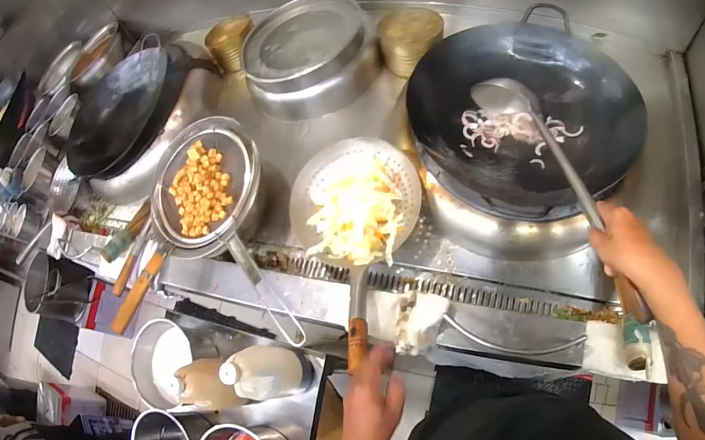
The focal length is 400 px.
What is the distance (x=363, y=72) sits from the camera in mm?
955

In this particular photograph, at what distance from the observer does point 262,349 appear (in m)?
0.57

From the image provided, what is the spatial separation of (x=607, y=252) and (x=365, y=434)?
358 mm

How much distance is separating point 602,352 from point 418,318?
12.94 inches

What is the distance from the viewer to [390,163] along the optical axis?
0.79 meters

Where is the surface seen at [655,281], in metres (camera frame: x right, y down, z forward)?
(0.311, 0.054, 0.321)

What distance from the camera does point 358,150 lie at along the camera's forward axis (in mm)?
813

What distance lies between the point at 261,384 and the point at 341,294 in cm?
26.7

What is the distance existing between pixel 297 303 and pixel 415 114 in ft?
1.37

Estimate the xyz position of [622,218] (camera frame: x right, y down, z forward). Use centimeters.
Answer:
(29.8, -1.2, 37.2)

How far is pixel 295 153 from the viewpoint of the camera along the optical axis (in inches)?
39.27

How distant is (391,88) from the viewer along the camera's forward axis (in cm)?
98.3

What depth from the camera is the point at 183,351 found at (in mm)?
685

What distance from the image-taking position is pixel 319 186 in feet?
2.74

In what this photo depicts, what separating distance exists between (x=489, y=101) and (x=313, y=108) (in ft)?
1.55

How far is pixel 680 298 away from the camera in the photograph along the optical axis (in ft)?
0.97

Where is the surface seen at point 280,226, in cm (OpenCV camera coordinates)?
(-16.5, 1.0, 89.6)
